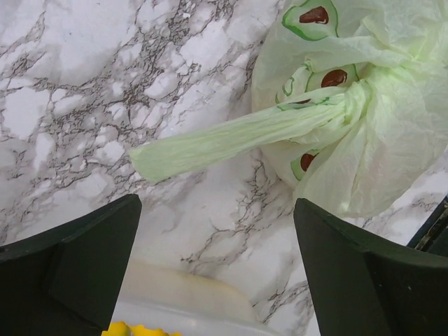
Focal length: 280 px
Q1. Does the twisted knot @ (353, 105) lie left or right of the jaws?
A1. right

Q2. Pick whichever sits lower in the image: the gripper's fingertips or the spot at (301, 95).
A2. the gripper's fingertips

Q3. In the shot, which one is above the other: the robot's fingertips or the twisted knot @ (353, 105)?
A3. the twisted knot @ (353, 105)

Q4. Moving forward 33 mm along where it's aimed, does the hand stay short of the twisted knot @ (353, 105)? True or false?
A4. true

